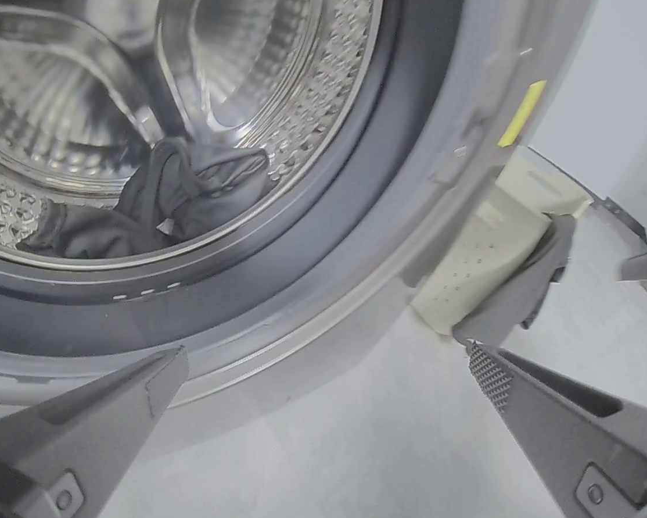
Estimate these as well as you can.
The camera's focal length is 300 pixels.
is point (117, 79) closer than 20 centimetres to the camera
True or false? false
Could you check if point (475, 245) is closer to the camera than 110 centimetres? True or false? true
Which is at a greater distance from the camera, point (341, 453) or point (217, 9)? Point (341, 453) is further.
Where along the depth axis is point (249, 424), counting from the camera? I'd say 44.2 centimetres.
